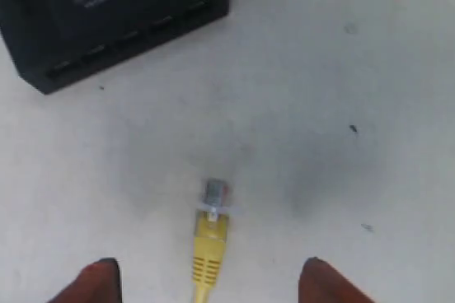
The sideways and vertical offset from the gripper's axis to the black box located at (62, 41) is 5.3 cm left and 6.7 cm up.
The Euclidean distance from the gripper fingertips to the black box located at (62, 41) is 9.9 cm.
